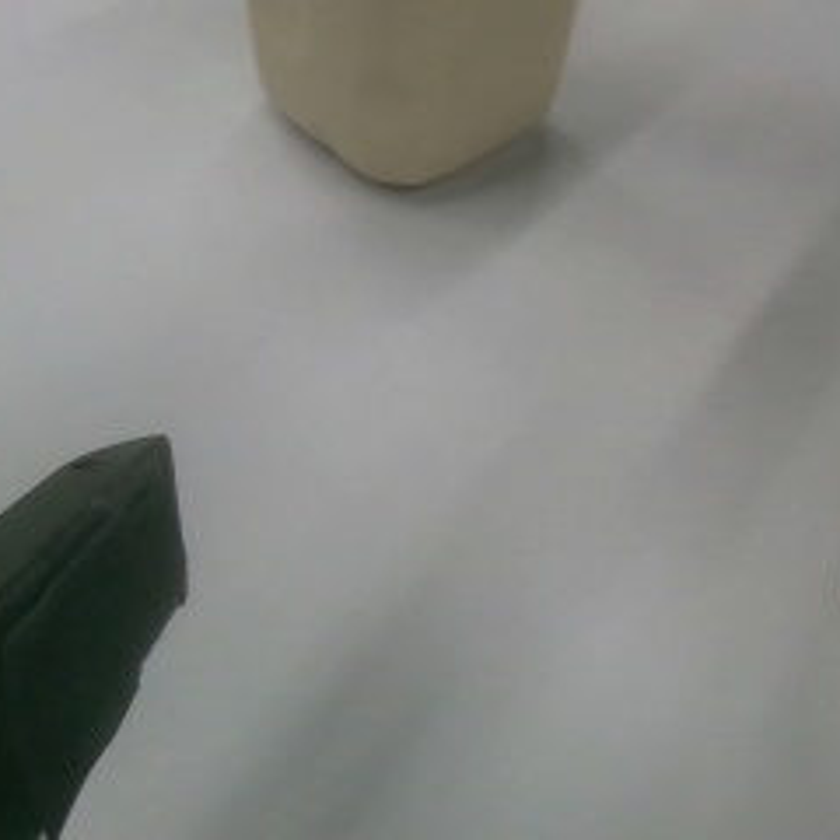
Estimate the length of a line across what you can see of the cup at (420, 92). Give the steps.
Real span ≈ 9.2 cm
Opposite edges: (267, 92), (554, 92)
Span in pixels = 554 − 267 = 287 px
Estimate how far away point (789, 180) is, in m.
0.26
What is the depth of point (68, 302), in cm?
20.3
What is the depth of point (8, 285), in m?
0.20
